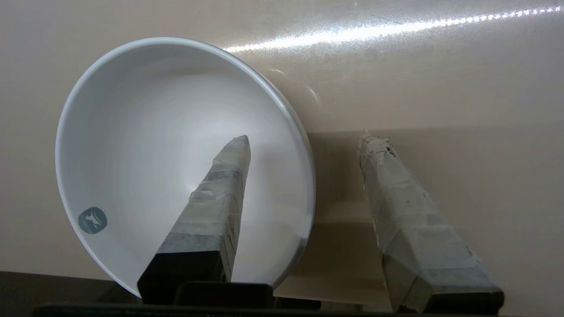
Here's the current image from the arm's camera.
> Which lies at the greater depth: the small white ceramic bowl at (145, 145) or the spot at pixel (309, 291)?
Probably the spot at pixel (309, 291).
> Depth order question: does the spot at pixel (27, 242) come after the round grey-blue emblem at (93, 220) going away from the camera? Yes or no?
yes
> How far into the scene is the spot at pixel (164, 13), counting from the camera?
16.4 cm, roughly.
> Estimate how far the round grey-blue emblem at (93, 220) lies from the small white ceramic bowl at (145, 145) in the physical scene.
I get 4.1 cm.
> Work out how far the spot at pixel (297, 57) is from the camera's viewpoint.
15.4 cm.
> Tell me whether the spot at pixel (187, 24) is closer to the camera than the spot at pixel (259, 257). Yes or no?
no
